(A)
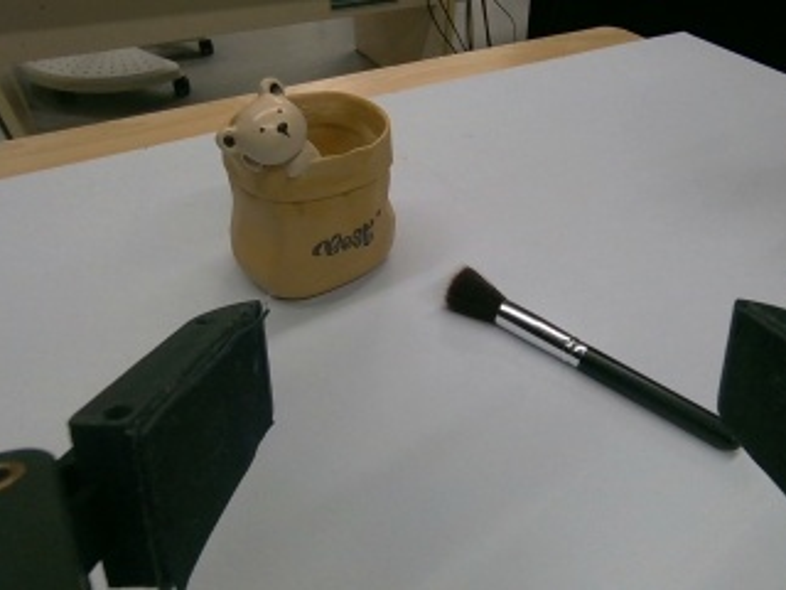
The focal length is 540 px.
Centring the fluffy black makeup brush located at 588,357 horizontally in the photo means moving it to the left.
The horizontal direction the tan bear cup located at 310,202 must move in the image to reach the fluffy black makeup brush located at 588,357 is right.
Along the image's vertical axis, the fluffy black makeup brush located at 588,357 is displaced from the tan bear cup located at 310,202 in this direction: down.
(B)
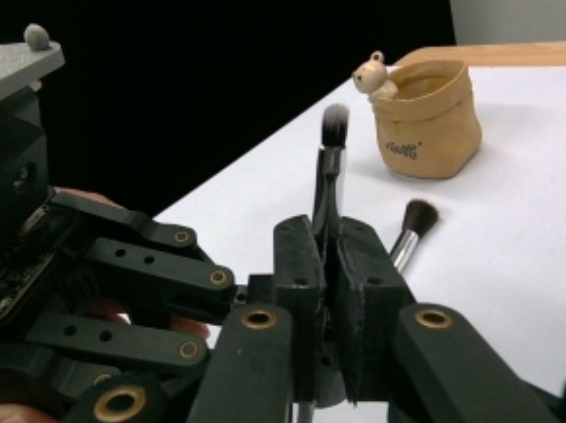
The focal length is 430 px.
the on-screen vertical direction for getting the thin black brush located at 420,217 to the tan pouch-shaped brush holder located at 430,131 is up
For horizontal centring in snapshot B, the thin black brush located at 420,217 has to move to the left.
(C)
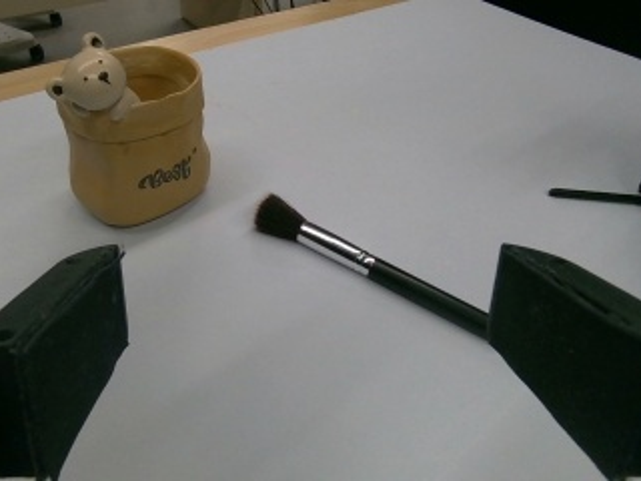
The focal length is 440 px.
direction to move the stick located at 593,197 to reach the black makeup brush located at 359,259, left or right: left
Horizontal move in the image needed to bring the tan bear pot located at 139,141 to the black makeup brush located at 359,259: right.
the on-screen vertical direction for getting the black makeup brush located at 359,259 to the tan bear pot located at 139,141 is up
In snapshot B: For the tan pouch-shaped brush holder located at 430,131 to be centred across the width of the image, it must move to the left.
